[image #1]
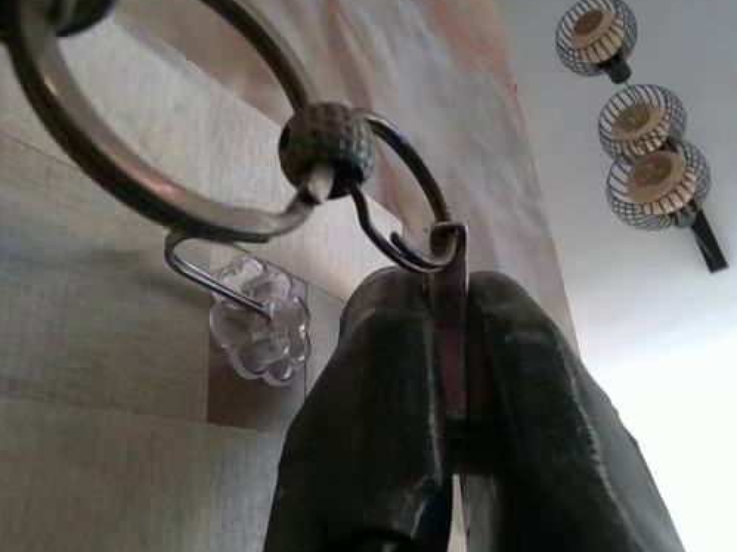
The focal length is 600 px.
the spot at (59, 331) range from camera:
85 millimeters.
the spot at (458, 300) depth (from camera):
88 millimeters.
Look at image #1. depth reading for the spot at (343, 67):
196 millimeters.
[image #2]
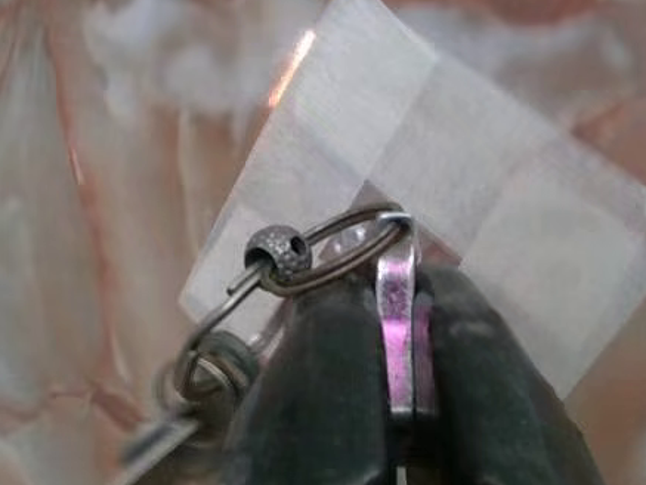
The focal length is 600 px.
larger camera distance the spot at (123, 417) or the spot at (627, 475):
The spot at (123, 417).
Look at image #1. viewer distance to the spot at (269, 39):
96 millimeters.
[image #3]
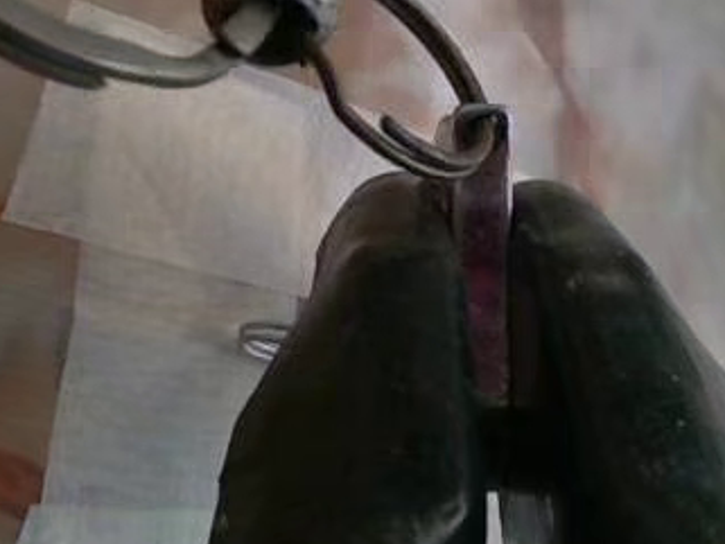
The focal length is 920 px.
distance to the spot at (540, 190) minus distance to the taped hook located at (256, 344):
-60 millimeters.
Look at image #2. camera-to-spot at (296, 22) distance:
156 millimeters.
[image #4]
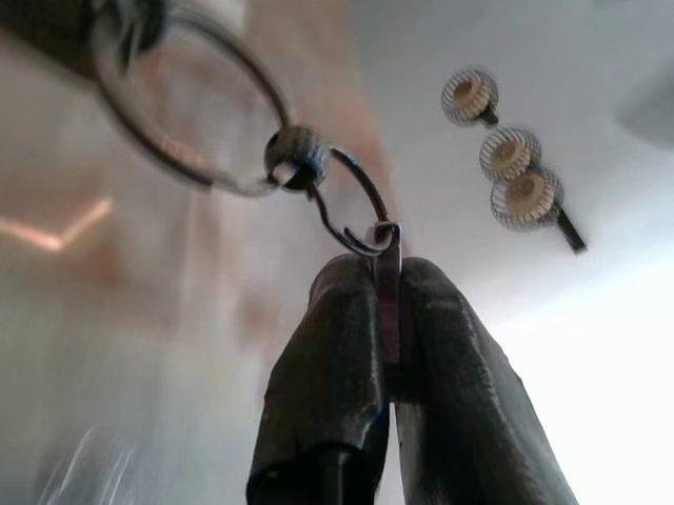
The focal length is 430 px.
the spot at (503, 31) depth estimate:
843 millimeters.
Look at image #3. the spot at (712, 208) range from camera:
238 millimeters.
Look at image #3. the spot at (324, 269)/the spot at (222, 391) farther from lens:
The spot at (222, 391).
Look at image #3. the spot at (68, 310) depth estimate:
130 millimeters.
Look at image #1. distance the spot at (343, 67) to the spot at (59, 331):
140 millimeters.
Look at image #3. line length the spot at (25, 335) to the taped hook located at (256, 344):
37 millimeters.
